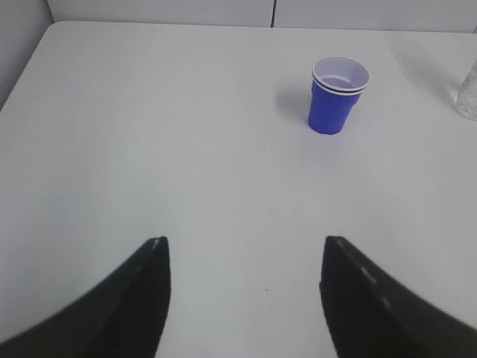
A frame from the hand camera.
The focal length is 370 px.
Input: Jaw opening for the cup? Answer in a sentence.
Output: The true width of the cup is 6 centimetres.
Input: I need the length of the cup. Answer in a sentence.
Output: Taking its longest dimension, the cup measures about 10 centimetres.
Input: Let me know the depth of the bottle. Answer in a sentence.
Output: From the lens, the bottle is about 56 centimetres away.
